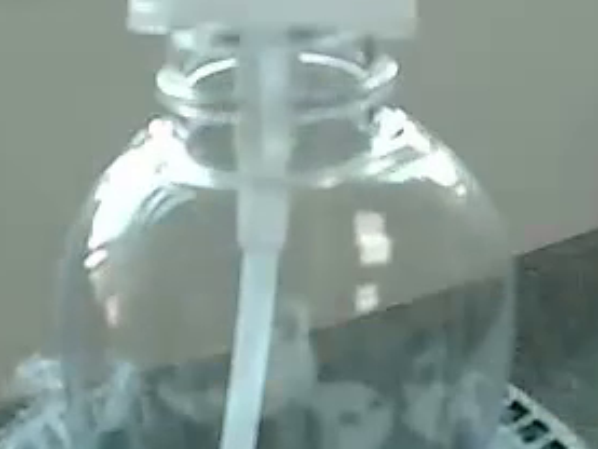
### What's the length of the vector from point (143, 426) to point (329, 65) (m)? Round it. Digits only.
0.04

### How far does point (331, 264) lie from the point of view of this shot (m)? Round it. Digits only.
0.10

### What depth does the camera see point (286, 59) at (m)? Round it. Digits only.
0.10

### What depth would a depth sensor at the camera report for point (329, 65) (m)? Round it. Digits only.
0.10

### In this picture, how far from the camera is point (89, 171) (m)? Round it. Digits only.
0.45

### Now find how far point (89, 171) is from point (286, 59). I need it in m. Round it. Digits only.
0.36

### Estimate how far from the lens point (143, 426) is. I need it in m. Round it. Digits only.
0.10

